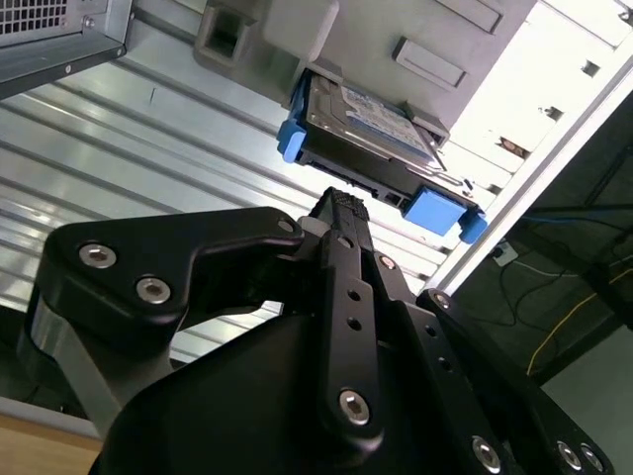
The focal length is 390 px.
The front-to-back separation from point column 378, row 311 back to point column 541, row 376 is 1.590 metres.
From the camera's viewpoint, the farther of point column 284, row 243 and point column 116, row 335 is point column 284, row 243.
Taking depth into account, point column 497, row 227 and point column 312, row 202 are 0.189 metres apart.
From the lens, point column 497, row 227 is about 0.394 metres away.
The straight-line distance between point column 284, row 243 and point column 116, row 335 is 0.049 metres.
